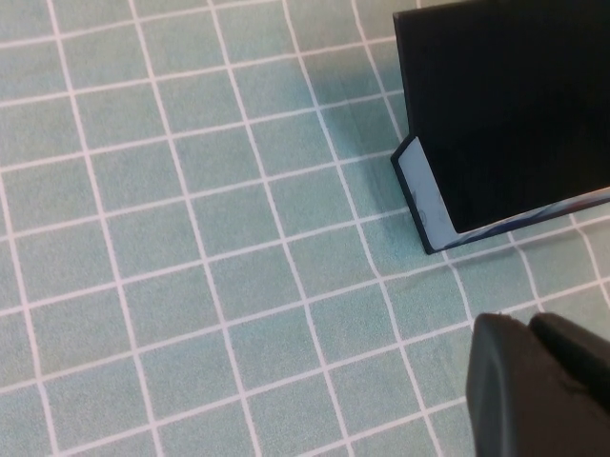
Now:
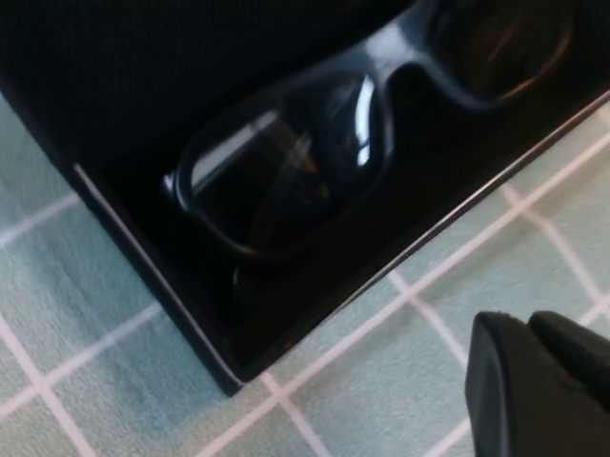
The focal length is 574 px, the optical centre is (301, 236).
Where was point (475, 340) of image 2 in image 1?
on the gripper
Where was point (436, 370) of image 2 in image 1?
[517, 277]
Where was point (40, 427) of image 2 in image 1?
[353, 237]
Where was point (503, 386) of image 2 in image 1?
on the gripper
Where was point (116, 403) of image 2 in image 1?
[383, 239]
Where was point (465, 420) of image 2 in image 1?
[525, 301]
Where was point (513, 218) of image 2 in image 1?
[571, 229]
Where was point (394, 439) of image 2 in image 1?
[492, 296]
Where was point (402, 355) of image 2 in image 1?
[505, 266]
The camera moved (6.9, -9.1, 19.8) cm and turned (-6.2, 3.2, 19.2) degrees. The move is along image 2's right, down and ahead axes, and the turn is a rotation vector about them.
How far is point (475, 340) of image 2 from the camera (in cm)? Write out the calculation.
In image 1: it moves with the camera, so can't triangulate
Estimated depth ≈ 11.3 cm
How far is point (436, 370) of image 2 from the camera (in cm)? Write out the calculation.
In image 1: (517, 277)
Lens distortion: small
Corrected for the turn = (517, 277) rotated by (6.2, -3.2, -19.2) degrees = (474, 149)
Shift in y = 149 - 370 = -221 px
Pixels from centre = 149 - 236 = -87 px
Depth = (focal length * move down - pixels from centre * move ahead) / shift = (574 * (-9.1) - (-87) * 19.8) / (-221) = (-5223.4 - (-1722.6)) / (-221) = -3500.8 / (-221) = 15.8 cm
